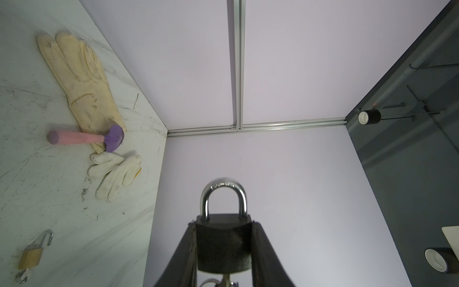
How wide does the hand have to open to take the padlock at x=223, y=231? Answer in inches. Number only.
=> 1.2
